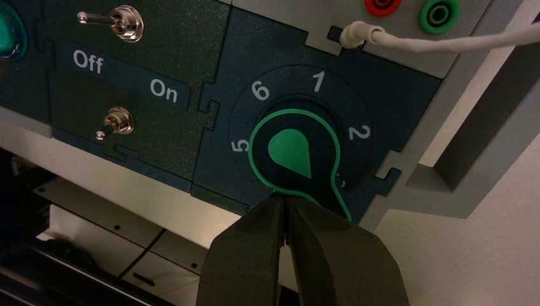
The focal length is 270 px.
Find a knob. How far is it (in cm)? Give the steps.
Pixel: (118, 124)
Endpoints: (108, 109), (115, 133)
Apparent size = sqrt((115 - 108)^2 + (133 - 109)^2) = 25 px
Actual size ≈ 1.5 cm
Depth = focal length * actual size / apparent size = 270 * 1.5 / 25 = 16.2 cm
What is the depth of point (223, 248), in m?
0.08
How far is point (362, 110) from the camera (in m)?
0.13
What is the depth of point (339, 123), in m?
0.13
